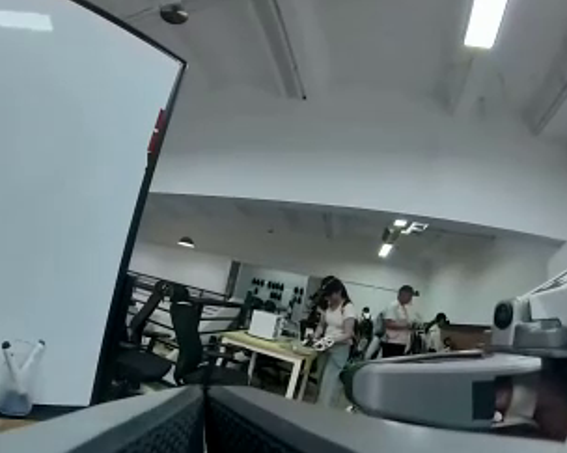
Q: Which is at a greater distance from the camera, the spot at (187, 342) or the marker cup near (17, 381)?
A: The spot at (187, 342)
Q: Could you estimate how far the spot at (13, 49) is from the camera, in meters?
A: 0.344 meters
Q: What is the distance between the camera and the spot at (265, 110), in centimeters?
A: 333.4 centimeters
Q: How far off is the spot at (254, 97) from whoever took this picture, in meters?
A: 3.401 meters
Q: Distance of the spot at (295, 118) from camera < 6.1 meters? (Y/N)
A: Y
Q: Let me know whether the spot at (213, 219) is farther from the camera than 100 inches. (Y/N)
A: Y
